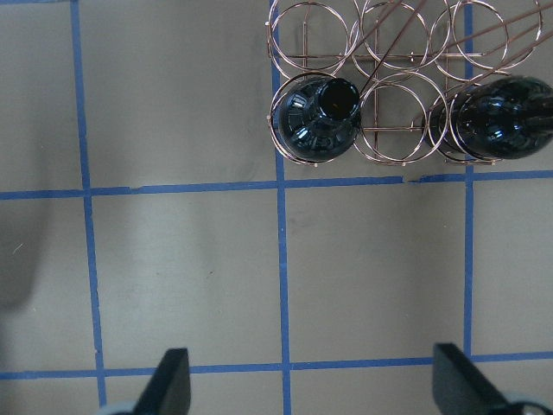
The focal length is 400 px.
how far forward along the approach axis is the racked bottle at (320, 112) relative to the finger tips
9.6 centimeters.

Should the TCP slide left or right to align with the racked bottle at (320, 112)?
Right.

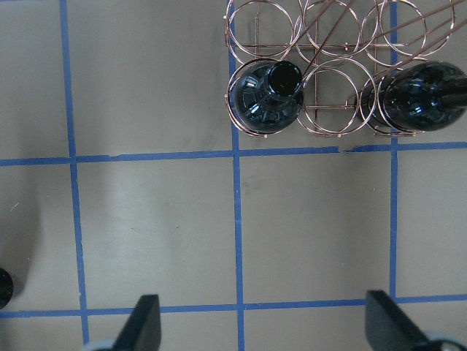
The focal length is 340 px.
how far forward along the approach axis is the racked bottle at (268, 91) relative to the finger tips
10.1 centimeters.

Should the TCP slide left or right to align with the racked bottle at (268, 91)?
Right.

